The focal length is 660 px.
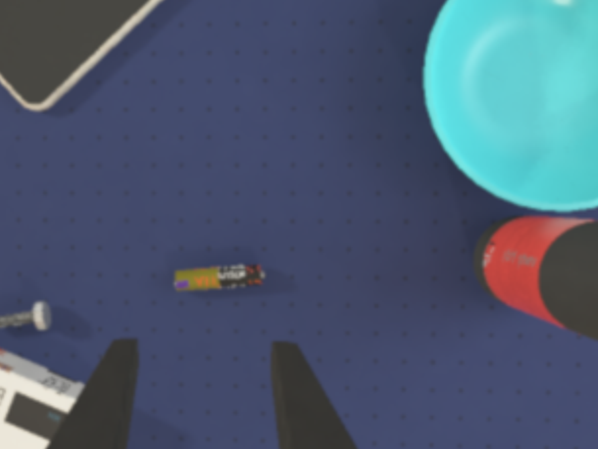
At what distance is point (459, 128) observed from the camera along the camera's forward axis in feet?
1.118

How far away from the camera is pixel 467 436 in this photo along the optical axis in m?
0.360

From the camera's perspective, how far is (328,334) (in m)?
0.352

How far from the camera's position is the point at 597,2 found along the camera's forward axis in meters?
0.343

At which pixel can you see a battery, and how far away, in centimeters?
(218, 277), 33.5 centimeters

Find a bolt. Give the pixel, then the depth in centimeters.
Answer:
(36, 316), 32.4 centimeters

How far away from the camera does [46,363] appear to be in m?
0.340

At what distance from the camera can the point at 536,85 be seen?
1.152 ft

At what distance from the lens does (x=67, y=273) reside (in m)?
0.339

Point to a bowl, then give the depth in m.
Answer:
[565, 71], 0.352 m
